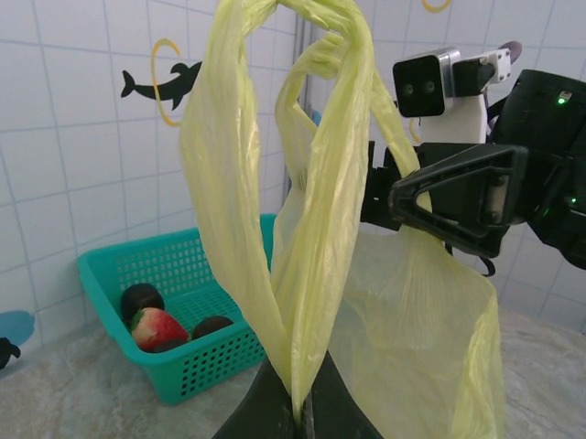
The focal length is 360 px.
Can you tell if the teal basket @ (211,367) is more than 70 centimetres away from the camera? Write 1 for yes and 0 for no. 0
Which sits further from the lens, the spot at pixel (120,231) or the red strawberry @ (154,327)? The spot at pixel (120,231)
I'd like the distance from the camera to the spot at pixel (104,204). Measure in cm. 52.0 centimetres
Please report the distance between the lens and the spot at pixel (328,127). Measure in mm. 83 millimetres
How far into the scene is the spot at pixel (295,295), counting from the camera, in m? 0.079 metres
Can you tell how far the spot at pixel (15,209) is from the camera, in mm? 426 millimetres
